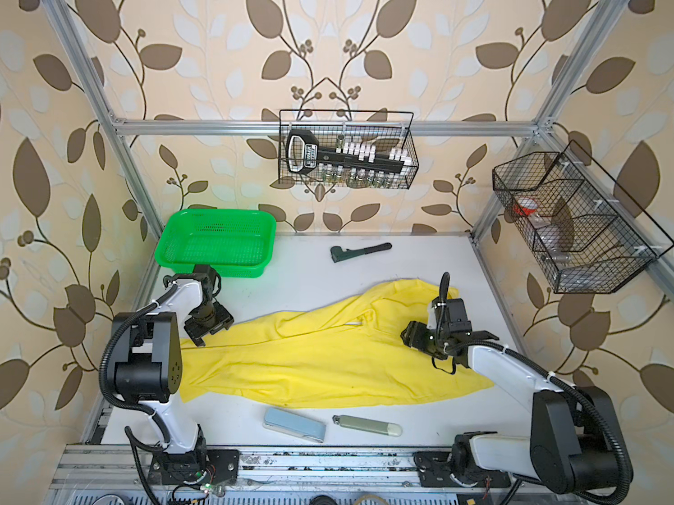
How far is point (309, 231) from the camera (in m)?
1.255
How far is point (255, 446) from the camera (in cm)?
79.6
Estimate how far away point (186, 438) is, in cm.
63.1
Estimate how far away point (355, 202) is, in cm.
116.0
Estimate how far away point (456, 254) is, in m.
1.184
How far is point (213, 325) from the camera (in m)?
0.846
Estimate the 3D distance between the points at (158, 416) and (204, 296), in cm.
25.2
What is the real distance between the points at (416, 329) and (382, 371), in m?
0.165
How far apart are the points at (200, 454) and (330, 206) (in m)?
0.834
